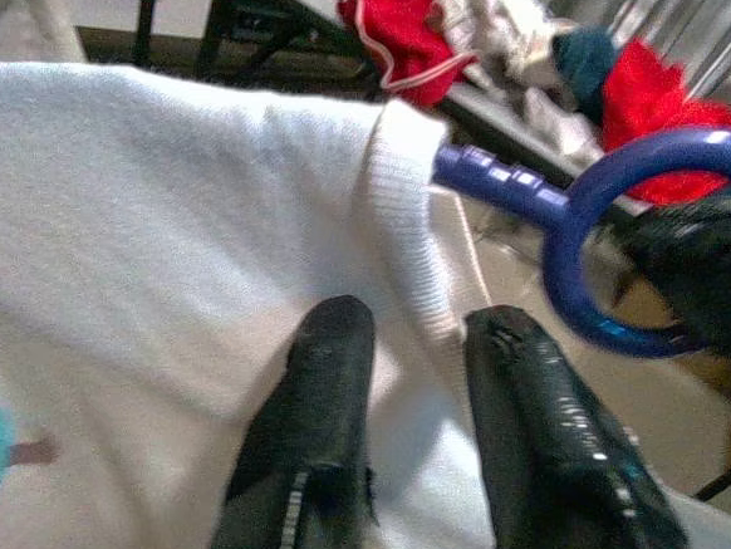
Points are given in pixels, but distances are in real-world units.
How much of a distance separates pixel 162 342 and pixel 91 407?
0.033 m

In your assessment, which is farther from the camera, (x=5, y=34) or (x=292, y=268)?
(x=5, y=34)

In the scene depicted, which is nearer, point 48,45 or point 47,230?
point 47,230

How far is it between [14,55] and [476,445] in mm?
758

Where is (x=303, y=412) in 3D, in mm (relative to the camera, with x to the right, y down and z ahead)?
(-8, 18, 66)

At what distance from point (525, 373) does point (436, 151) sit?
3.7 cm

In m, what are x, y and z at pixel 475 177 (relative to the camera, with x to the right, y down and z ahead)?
(0.018, -0.016, 0.082)

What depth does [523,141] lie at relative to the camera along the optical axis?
24.63 inches

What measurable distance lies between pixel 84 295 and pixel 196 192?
0.034m

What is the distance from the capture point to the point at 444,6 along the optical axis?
690 millimetres

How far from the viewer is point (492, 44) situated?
0.701m

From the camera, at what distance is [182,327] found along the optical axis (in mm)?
107

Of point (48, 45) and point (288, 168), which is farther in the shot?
point (48, 45)

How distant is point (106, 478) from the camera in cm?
13.2

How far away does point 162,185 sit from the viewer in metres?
0.095

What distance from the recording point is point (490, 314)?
0.289 ft

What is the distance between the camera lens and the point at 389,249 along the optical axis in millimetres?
92
